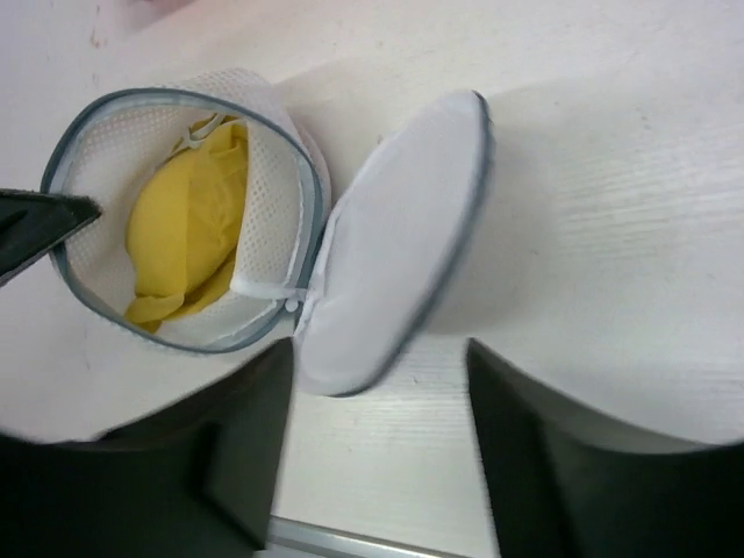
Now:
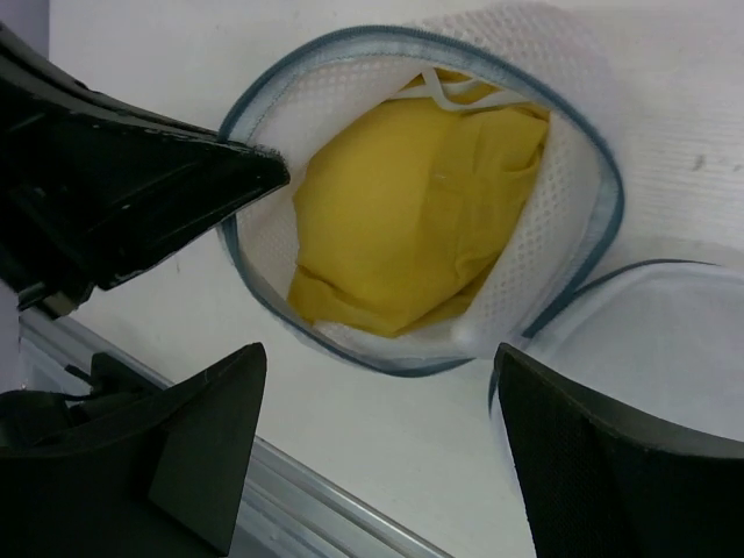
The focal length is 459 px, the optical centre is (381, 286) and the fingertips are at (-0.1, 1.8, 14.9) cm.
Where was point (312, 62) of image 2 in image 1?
[87, 126]
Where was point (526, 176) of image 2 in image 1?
[230, 154]
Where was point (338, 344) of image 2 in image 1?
[170, 340]
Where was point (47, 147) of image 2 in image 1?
out of view
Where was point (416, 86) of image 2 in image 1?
[180, 144]
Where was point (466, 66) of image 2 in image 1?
[177, 103]
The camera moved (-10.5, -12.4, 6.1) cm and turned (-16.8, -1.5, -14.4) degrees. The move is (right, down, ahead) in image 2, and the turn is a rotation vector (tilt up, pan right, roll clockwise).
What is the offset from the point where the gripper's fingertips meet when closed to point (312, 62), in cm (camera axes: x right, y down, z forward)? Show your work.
In image 1: (87, 126)
Lens distortion: small
Without the rotation = (87, 126) rotated by (16.8, 1.5, 14.4) degrees = (125, -127)
Parallax in y = -127 - 62 = -189 px
Pixels from centre = -127 - 286 = -413 px
Depth = (focal length * move down - pixels from centre * move ahead) / parallax = (459 * (-12.4) - (-413) * 6.1) / (-189) = (-5691.6 - (-2519.3)) / (-189) = -3172.3 / (-189) = 16.8 cm
Right of the camera = (x - centre x) * depth / focal length = (312 - 381) * 16.8 / 459 = -2.5 cm
Down from the camera = (y - centre y) * depth / focal length = (62 - 286) * 16.8 / 459 = -8.2 cm
Offset = (right, down, depth) - fingertips = (-2.5, -8.2, 16.8) - (-0.1, 1.8, 14.9) = (-2.4, -10.0, 1.9) cm
Between the fingers? no
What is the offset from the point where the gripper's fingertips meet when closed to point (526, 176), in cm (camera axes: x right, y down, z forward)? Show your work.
In image 1: (230, 154)
Lens distortion: small
Without the rotation = (230, 154) rotated by (16.8, 1.5, 14.4) degrees = (282, -47)
Parallax in x = 282 - 526 = -244 px
Pixels from centre = 282 - 381 = -99 px
Depth = (focal length * move right - pixels from centre * move ahead) / parallax = (459 * (-10.5) - (-99) * 6.1) / (-244) = (-4819.5 - (-603.9)) / (-244) = -4215.6 / (-244) = 17.3 cm
Right of the camera = (x - centre x) * depth / focal length = (526 - 381) * 17.3 / 459 = 5.5 cm
Down from the camera = (y - centre y) * depth / focal length = (176 - 286) * 17.3 / 459 = -4.1 cm
Offset = (right, down, depth) - fingertips = (5.5, -4.1, 17.3) - (-0.1, 1.8, 14.9) = (5.6, -5.9, 2.4) cm
Between the fingers? no
